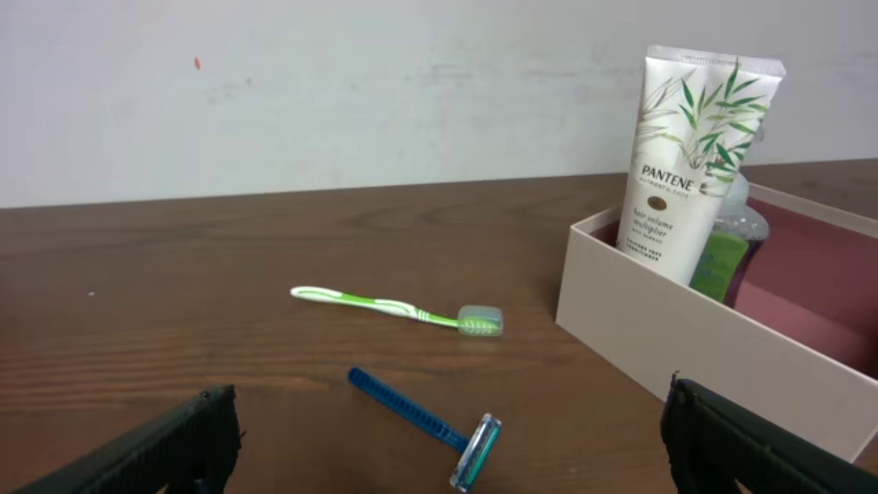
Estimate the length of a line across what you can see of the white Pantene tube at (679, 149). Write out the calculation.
Actual size ≈ 6.1 cm
Opposite edges: (637, 130), (734, 174)
Size in pixels = √((734 - 637)² + (174 - 130)²) = 107 px
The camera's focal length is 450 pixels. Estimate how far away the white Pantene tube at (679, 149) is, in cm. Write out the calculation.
Distance = focal length · actual size / size in pixels = 450 · 6.1 / 107 = 25.7 cm
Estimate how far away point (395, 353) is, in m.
0.34
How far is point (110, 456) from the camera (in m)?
0.06
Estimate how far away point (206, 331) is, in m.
0.36
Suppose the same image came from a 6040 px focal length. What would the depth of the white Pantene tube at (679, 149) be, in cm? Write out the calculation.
Distance = focal length · actual size / size in pixels = 6040 · 6.1 / 107 = 344.3 cm
